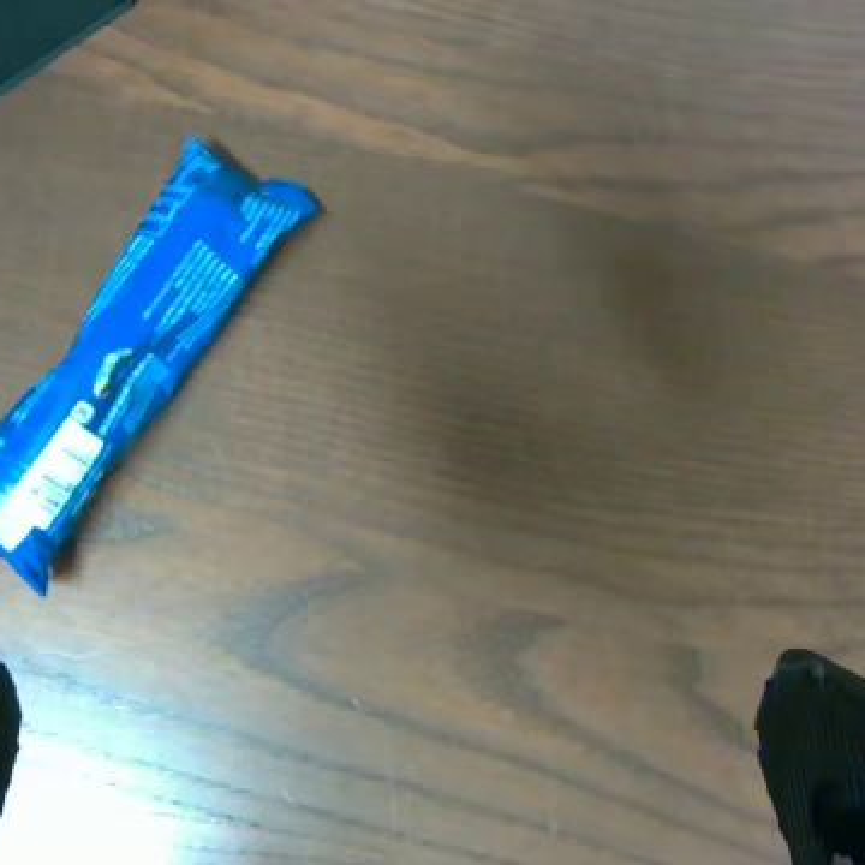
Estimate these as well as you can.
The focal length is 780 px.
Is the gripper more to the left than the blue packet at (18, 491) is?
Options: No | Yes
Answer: No
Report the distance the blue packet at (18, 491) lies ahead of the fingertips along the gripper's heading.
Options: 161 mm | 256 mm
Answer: 161 mm
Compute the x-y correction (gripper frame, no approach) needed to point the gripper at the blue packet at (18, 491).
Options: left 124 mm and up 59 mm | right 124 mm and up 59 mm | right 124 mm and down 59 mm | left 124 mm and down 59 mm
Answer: left 124 mm and down 59 mm
